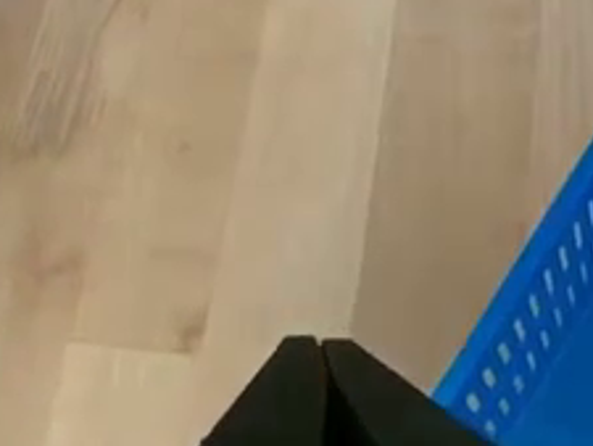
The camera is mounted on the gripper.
Q: Quick one: depth of the spot at (40, 262)?
A: Around 29.2 centimeters
Q: What depth would a depth sensor at the camera report for the spot at (517, 17)?
A: Around 28.7 centimeters
Q: Is it the spot at (112, 381) or the spot at (417, 420) that's closer to the camera?
A: The spot at (417, 420)
Q: What's the camera's distance to the spot at (256, 397)?
A: Around 8.7 centimeters
Q: Compute the depth of the spot at (9, 220) in camera coordinates.
A: Around 30.2 centimeters
Q: Guess how far the spot at (375, 43) is from the lens.
A: Around 29.6 centimeters
